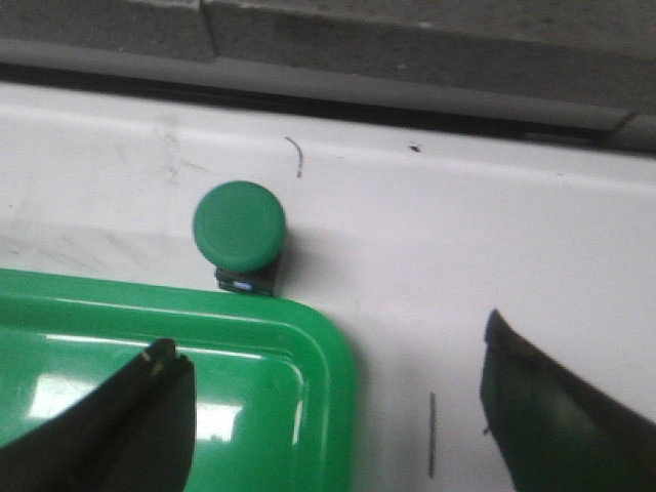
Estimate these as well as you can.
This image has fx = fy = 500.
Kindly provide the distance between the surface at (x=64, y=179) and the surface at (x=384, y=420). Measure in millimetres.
around 216 millimetres

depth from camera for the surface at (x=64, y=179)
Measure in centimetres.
around 28.2 centimetres

